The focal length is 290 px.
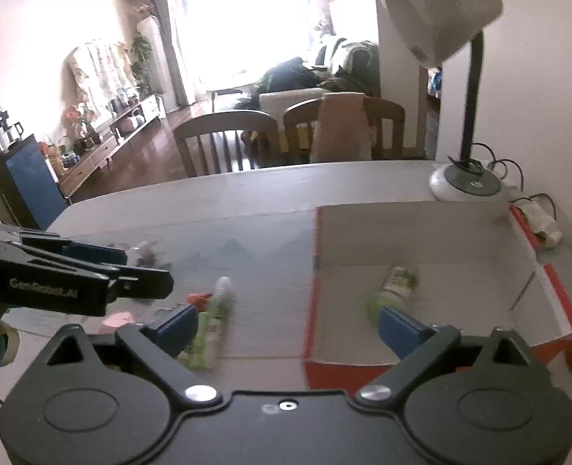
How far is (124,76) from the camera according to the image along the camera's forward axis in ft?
9.888

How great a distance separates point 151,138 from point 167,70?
1.107 m

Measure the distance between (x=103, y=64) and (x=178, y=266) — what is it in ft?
11.779

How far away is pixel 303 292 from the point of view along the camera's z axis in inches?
14.66

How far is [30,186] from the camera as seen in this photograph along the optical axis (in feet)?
5.479

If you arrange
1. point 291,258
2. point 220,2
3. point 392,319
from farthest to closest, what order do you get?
point 220,2 > point 291,258 > point 392,319

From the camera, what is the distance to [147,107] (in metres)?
3.461

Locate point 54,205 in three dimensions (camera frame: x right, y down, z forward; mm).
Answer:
(-1892, -242, 1930)

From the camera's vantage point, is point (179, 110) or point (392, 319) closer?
point (392, 319)

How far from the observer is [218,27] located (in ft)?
10.820

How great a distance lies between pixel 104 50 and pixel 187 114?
1.445m

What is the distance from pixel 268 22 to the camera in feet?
10.656

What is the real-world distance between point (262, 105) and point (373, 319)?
1.545 meters

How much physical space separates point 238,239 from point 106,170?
301.3 centimetres

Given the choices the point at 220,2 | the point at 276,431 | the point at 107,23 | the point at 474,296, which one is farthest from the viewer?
the point at 220,2

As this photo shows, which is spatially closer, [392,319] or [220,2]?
[392,319]

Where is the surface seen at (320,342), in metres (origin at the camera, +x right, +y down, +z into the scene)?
(0.037, 0.117, 0.306)

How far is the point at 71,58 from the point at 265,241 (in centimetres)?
339.2

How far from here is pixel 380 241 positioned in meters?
0.361

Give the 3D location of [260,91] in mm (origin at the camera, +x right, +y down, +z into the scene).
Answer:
(-165, -924, 1833)

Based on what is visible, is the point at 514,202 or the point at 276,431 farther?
the point at 514,202

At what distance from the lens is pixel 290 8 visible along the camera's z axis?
315.5 centimetres

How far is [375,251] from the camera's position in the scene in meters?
0.368
